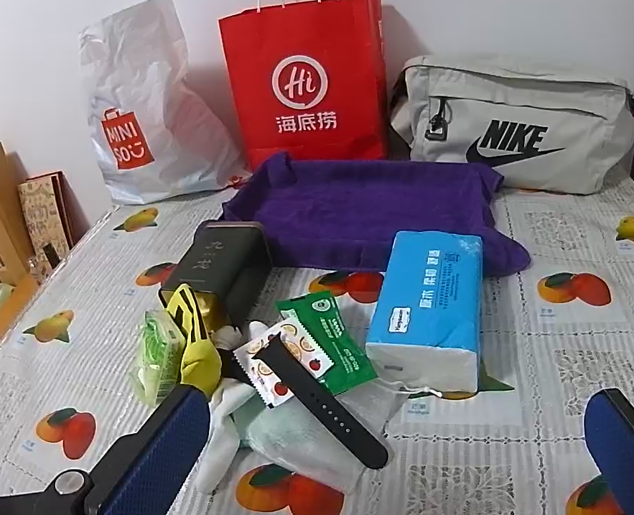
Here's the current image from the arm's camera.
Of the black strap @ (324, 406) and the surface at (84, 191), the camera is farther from the surface at (84, 191).
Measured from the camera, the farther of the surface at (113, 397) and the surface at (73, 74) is the surface at (73, 74).
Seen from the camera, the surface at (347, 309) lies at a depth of 45.4 cm.
